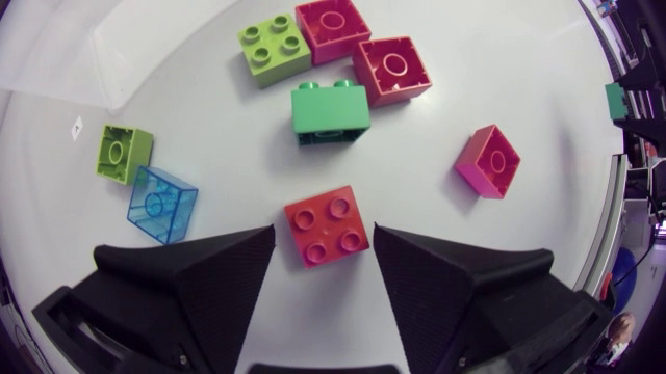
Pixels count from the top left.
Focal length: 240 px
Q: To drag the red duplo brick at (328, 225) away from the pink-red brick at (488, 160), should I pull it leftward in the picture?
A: Yes.
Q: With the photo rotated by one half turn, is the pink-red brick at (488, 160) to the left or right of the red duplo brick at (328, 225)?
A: Left.
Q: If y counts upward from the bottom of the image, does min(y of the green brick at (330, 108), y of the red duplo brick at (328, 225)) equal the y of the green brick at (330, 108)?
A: No.
